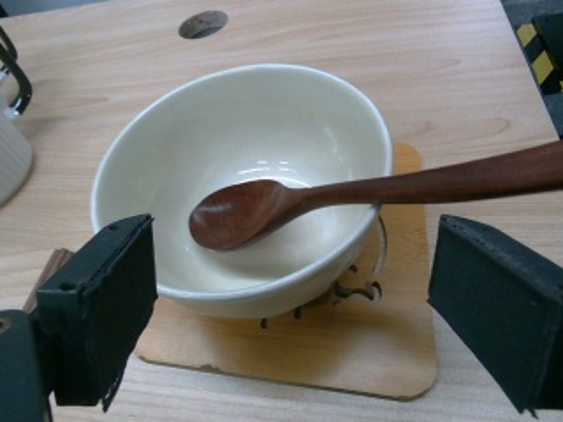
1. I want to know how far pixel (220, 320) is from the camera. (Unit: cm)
Roughly 18.1cm
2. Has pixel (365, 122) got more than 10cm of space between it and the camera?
Yes
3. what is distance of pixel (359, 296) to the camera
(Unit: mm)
Roughly 177mm
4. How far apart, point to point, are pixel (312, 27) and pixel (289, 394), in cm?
Roughly 28.4cm
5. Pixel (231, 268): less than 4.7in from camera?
No
